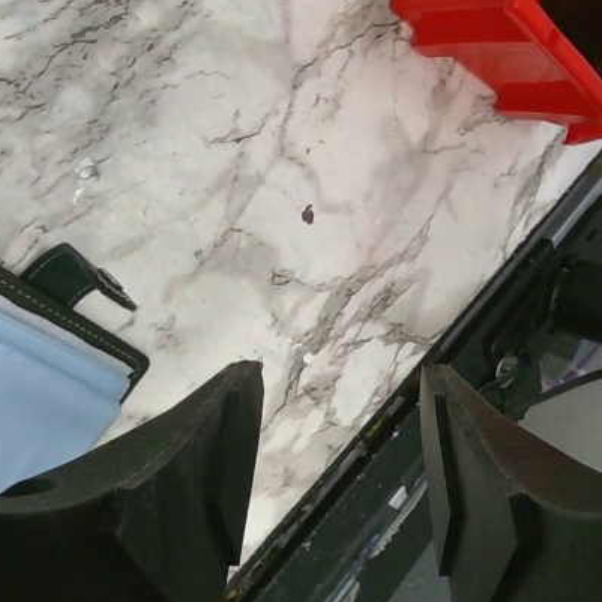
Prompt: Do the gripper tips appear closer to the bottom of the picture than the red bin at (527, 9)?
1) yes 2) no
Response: 1

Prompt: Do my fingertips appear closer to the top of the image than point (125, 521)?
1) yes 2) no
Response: 1

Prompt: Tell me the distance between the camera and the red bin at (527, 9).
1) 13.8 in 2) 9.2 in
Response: 2

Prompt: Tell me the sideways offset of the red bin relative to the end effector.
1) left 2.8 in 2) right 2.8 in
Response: 2

